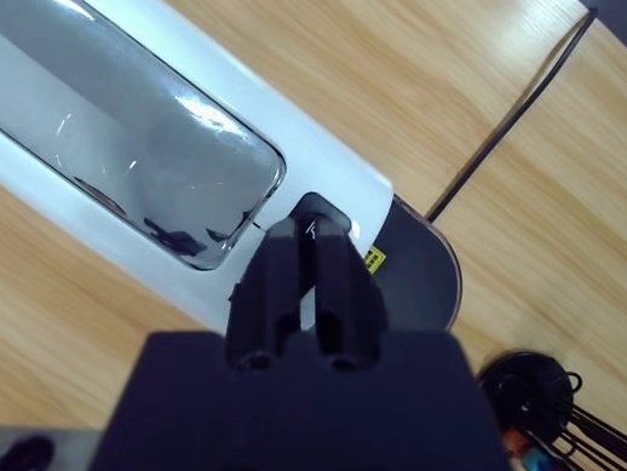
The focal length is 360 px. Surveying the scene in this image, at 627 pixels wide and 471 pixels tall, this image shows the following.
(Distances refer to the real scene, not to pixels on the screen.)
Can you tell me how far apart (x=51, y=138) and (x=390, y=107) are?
0.971ft

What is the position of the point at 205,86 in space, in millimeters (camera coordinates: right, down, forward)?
(-37, -51, 122)

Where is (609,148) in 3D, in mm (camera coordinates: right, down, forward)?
(299, -88, 373)

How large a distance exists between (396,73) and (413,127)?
53 millimetres

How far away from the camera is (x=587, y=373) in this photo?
1.253 feet

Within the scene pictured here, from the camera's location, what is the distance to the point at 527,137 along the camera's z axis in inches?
14.30

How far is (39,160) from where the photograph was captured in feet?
0.378

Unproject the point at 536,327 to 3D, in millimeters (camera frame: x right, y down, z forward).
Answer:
(229, 95, 373)

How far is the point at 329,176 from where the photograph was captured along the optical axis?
0.421 ft

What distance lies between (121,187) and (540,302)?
399 mm

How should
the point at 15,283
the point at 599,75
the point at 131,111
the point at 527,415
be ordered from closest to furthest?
the point at 131,111, the point at 15,283, the point at 527,415, the point at 599,75

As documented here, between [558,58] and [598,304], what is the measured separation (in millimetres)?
252

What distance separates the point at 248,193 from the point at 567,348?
0.407 m

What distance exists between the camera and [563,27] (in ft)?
1.190

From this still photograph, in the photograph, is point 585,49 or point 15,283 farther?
point 585,49

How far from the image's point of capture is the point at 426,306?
0.182m

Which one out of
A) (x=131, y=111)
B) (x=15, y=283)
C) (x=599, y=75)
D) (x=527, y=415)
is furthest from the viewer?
(x=599, y=75)

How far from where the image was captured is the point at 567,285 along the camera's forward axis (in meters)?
0.375

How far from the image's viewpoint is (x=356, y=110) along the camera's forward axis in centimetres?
34.4

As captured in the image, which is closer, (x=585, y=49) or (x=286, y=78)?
(x=286, y=78)

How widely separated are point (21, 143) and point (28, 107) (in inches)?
0.47

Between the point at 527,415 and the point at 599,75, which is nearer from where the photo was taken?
the point at 527,415

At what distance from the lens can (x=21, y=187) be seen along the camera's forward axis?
0.122 metres
